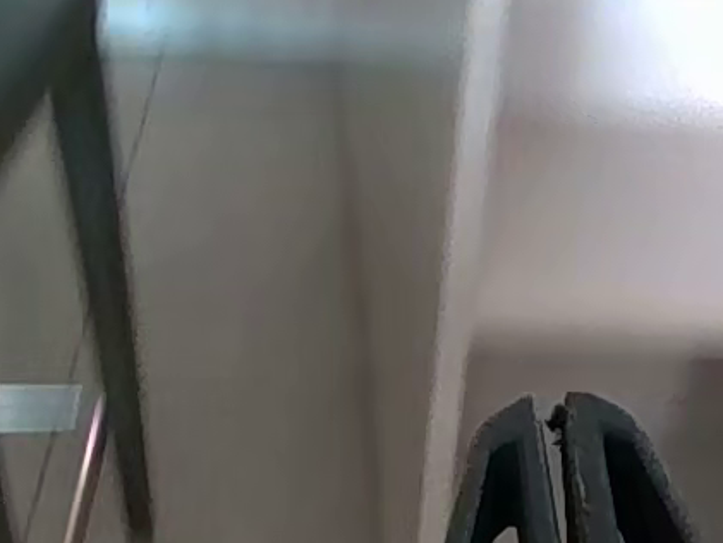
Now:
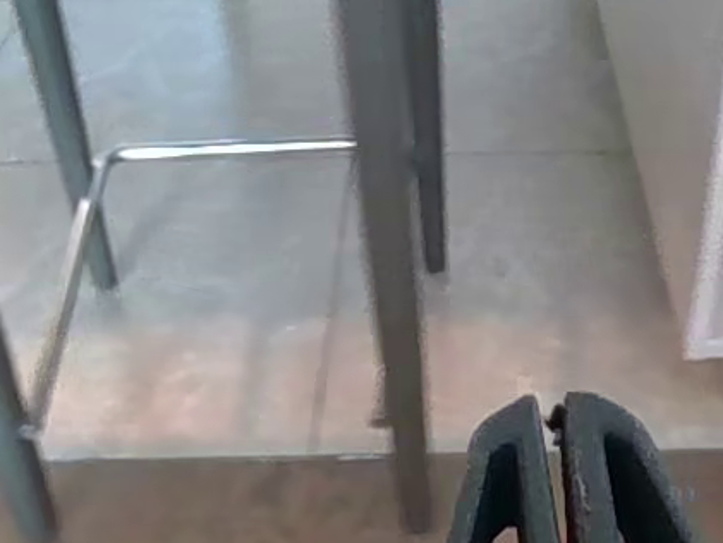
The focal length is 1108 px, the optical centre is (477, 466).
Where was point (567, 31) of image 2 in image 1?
[328, 243]
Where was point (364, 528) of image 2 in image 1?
out of view
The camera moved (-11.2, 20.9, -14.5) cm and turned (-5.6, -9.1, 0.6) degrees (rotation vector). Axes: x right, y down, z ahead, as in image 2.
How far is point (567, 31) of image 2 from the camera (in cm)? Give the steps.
In image 1: (328, 243)
Lens distortion: small
With the camera's turn undone = (328, 243) rotated by (5.6, 9.1, -0.6) degrees = (501, 131)
Shift in y = 131 - 31 = 100 px
Pixels from centre = 131 - 466 = -335 px
Depth = (focal length * move down - pixels from centre * move ahead) / shift = (1108 * 20.9 - (-335) * (-14.5)) / 100 = (23157.2 - 4857.5) / 100 = 18299.7 / 100 = 183.0 cm
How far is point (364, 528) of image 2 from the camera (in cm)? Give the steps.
In image 1: out of view, so can't triangulate
Depth by eye: about 102.9 cm
